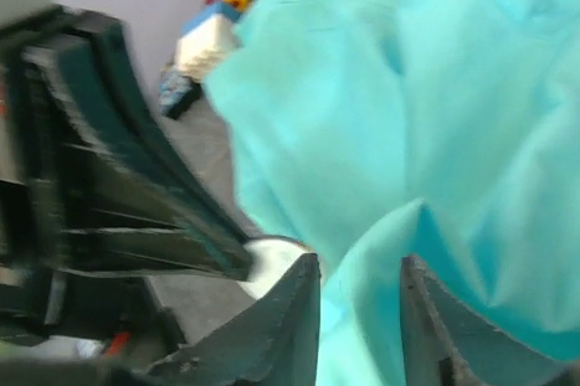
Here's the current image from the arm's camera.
Query: Which way is the cloth at pixel (x=533, y=181) from the gripper, left or right?
Result: right
Query: How much more must the gripper move forward for its fingers to be level with the cloth at pixel (x=533, y=181), in centimetres?
Result: 8.5
